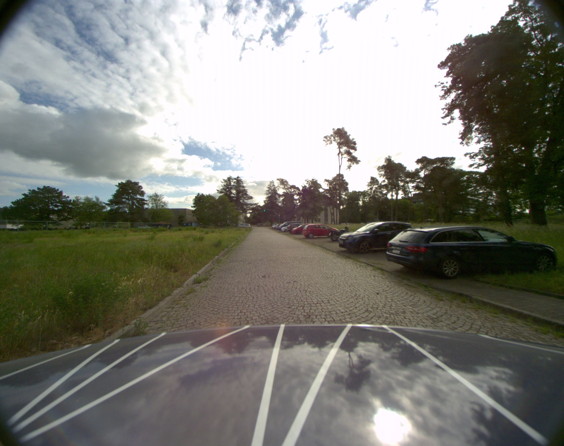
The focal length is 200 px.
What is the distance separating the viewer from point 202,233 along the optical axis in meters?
31.6

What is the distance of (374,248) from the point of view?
33.1 feet

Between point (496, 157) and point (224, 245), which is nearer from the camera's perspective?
point (224, 245)

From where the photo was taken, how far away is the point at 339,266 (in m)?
7.73

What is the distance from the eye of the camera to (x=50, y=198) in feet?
239

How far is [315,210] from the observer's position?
73.8 meters

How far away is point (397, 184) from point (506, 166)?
3783 centimetres

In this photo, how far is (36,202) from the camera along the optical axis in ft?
225

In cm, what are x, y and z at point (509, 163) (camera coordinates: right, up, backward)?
(2147, 585, -1877)

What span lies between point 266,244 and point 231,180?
7023cm

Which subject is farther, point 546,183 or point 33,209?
point 33,209

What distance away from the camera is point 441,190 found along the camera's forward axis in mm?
52704

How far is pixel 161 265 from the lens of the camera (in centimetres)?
637

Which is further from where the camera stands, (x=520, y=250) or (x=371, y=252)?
(x=371, y=252)

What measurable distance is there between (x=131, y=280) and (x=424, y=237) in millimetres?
7802

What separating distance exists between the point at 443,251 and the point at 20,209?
115691 millimetres

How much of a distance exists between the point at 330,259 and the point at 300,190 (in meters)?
55.6

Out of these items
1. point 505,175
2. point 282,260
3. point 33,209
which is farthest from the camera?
point 33,209

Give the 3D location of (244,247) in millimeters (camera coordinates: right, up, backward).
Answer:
(-2719, -1584, -14032)

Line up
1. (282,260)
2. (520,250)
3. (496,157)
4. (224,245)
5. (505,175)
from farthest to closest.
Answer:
1. (505,175)
2. (496,157)
3. (224,245)
4. (282,260)
5. (520,250)

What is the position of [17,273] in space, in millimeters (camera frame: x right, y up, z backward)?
(-7292, -1314, -5440)

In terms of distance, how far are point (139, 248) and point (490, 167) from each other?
29851mm

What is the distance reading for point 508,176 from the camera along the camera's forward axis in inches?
786
